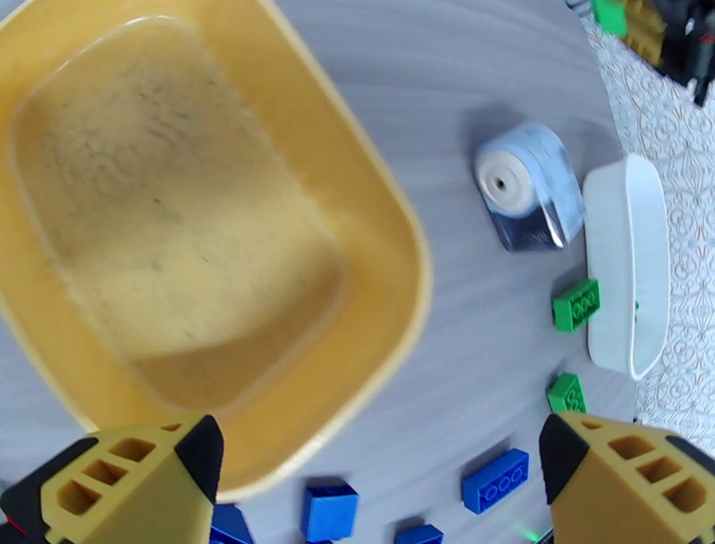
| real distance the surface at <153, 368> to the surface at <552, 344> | 328 millimetres |
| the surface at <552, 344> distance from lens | 322 millimetres |
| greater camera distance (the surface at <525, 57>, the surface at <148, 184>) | the surface at <525, 57> |
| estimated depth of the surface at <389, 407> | 230 millimetres |
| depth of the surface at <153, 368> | 158 millimetres |
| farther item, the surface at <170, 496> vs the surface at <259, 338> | the surface at <259, 338> |
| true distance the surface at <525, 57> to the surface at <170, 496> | 427 millimetres |
